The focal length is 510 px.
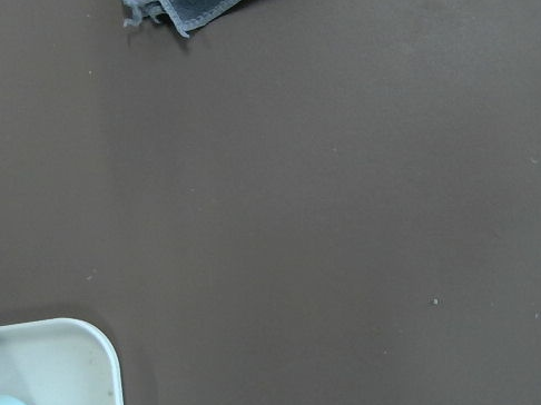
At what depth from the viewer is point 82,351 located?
31.7cm

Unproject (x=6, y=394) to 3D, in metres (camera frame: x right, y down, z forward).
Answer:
(-0.165, 0.120, 0.326)

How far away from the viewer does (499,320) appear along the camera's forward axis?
0.273m

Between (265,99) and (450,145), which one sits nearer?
(450,145)

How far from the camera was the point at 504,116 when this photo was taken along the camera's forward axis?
0.282 metres

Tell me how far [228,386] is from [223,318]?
0.128ft

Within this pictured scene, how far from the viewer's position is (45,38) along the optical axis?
344mm

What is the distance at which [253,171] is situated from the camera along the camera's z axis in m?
0.308

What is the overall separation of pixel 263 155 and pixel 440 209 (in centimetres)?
10.7

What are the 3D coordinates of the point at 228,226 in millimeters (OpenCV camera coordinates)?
(-25, 14, 308)

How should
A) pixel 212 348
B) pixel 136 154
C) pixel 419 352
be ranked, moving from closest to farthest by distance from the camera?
pixel 419 352
pixel 212 348
pixel 136 154

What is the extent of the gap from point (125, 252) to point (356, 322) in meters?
0.146

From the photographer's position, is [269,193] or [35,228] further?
[35,228]

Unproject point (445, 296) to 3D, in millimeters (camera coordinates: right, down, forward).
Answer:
(96, 52, 280)

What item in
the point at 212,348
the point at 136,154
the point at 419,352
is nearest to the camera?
the point at 419,352

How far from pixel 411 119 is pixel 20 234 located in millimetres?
254

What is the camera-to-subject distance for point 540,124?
0.278 metres

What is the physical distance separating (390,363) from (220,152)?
0.512 feet

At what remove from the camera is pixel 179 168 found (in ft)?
1.042

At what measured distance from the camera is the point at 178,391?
0.305 metres

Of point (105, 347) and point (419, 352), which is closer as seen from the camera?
point (419, 352)

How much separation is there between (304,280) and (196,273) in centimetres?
6.5

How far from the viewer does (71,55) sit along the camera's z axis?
339mm
